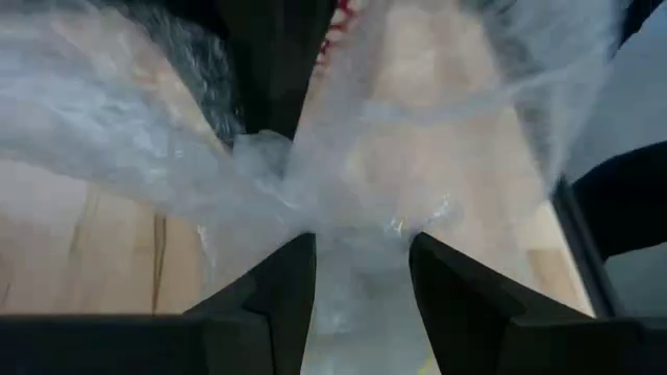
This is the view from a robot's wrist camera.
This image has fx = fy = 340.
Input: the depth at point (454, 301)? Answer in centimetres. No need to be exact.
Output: The depth is 7 centimetres.
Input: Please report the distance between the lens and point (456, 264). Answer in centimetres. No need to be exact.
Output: Estimated at 8 centimetres.
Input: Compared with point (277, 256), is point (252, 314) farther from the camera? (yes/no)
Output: no
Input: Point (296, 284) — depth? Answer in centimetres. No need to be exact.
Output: 8 centimetres or so.
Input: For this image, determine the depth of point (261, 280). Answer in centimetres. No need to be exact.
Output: The camera is 7 centimetres from point (261, 280).
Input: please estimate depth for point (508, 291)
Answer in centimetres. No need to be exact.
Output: Maybe 7 centimetres.
